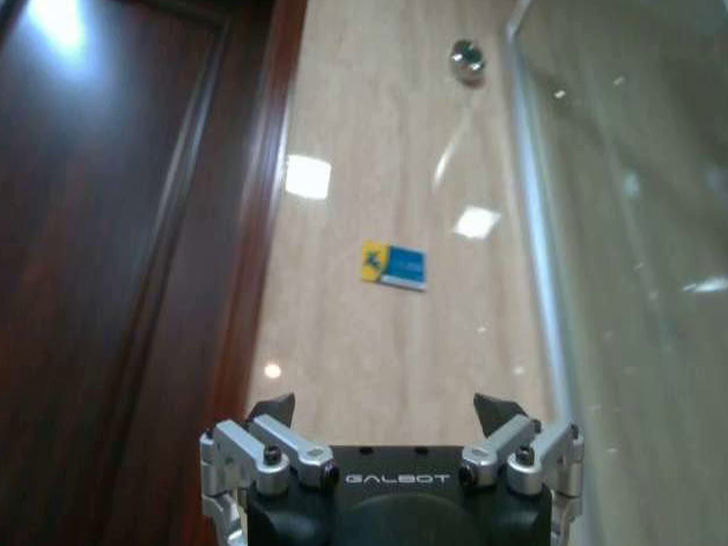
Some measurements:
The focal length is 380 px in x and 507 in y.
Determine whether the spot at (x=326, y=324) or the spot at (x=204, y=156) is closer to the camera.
The spot at (x=326, y=324)
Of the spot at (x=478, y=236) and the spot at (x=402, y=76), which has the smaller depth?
The spot at (x=478, y=236)
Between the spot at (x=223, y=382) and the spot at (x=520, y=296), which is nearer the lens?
The spot at (x=223, y=382)
